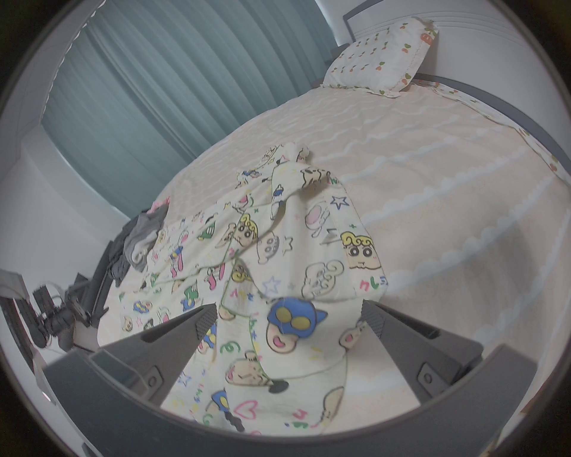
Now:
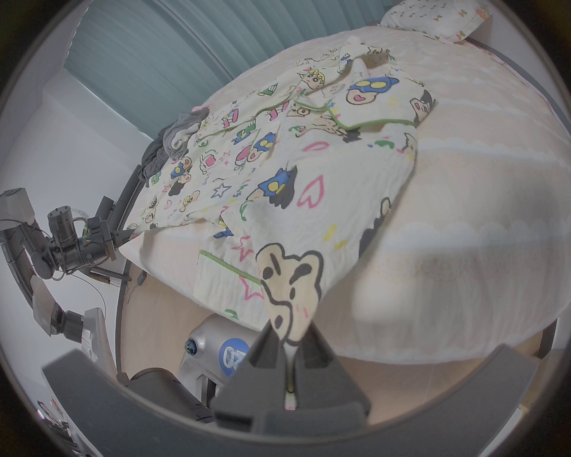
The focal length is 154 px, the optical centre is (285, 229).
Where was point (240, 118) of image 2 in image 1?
[185, 268]
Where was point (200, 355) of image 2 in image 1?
out of view
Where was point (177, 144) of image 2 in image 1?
[137, 257]
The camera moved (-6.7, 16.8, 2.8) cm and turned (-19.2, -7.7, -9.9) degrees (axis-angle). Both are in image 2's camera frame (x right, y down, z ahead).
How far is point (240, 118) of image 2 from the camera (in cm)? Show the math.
Same point in image 1: (185, 268)
Lens distortion: too large to triangulate
Depth ≈ 26.6 cm
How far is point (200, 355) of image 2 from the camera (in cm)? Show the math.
Same point in image 1: out of view, so can't triangulate
Depth ≈ 29.4 cm
